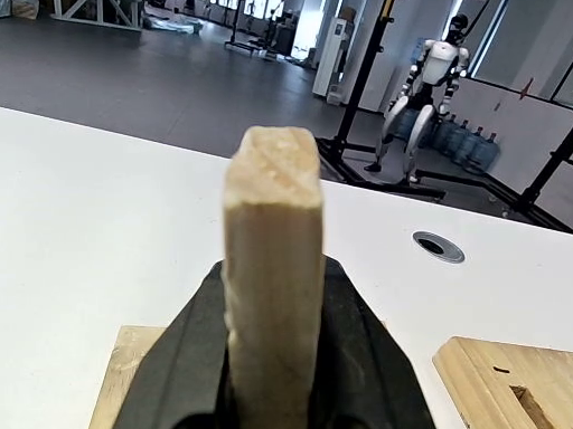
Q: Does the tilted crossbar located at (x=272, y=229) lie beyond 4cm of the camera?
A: yes
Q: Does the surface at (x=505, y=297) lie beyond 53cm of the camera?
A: no
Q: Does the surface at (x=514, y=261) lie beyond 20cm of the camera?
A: yes
